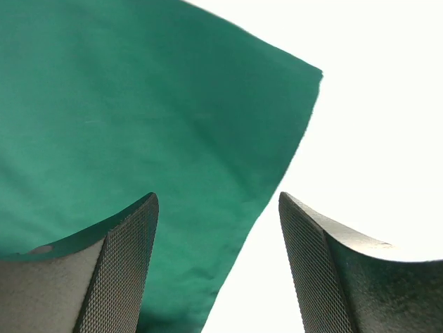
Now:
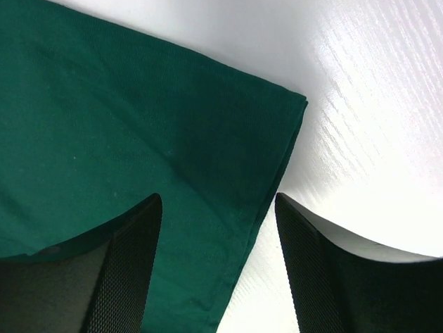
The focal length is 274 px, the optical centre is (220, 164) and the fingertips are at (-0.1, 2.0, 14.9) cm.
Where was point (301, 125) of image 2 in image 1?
[317, 97]
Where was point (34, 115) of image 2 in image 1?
[51, 72]
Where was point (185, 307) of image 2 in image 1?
[186, 278]
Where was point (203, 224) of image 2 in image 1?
[218, 189]
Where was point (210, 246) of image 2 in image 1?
[222, 212]
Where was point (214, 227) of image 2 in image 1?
[230, 192]
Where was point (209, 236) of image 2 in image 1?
[223, 201]
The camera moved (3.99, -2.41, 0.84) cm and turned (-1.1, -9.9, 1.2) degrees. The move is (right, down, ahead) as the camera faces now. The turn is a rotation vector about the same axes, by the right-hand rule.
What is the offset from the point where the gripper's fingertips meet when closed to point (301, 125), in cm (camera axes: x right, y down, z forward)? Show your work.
Same point in image 1: (317, 97)
Lens distortion: small
Corrected for the turn = (317, 97) rotated by (1.1, 9.9, -1.2) degrees = (373, 83)
Disparity in x = 373 - 301 = 72 px
Pixels from centre = 373 - 220 = 153 px
Depth = (focal length * move right - pixels from centre * move ahead) / disparity = (274 * 3.99 - 153 * 0.84) / 72 = (1093.26 - 128.52) / 72 = 964.74 / 72 = 13.4 cm
Right of the camera = (x - centre x) * depth / focal length = (301 - 220) * 13.4 / 274 = 4.0 cm
Down from the camera = (y - centre y) * depth / focal length = (125 - 164) * 13.4 / 274 = -1.9 cm
Offset = (right, down, depth) - fingertips = (4.0, -1.9, 13.4) - (-0.1, 2.0, 14.9) = (4.1, -3.9, -1.5) cm
If I closed now, would that point be between the fingertips? no
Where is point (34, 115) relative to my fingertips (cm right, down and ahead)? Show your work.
Same point in image 1: (51, 72)
Lens distortion: small
Corrected for the turn = (51, 72) rotated by (1.1, 9.9, -1.2) degrees = (108, 77)
Disparity in x = 108 - 34 = 74 px
Pixels from centre = 108 - 220 = -112 px
Depth = (focal length * move right - pixels from centre * move ahead) / disparity = (274 * 3.99 - (-112) * 0.84) / 74 = (1093.26 - (-94.08)) / 74 = 1187.34 / 74 = 16.0 cm
Right of the camera ≈ -11.1 cm
Down from the camera ≈ -2.9 cm
Offset = (right, down, depth) - fingertips = (-11.1, -2.9, 16.0) - (-0.1, 2.0, 14.9) = (-11.0, -4.9, 1.1) cm
If I closed now, would that point be between the fingertips? no
